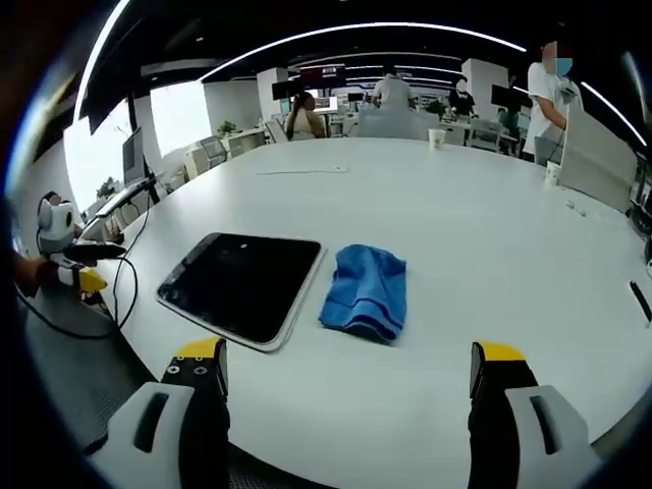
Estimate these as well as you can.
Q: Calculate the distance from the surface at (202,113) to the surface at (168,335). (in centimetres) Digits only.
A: 477.6
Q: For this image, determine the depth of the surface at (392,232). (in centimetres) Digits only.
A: 29.7
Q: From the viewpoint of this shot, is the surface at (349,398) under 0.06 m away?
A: No.
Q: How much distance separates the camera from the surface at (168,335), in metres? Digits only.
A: 0.178
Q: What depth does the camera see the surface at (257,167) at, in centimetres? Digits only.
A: 68.9
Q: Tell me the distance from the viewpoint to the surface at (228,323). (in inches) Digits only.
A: 7.5
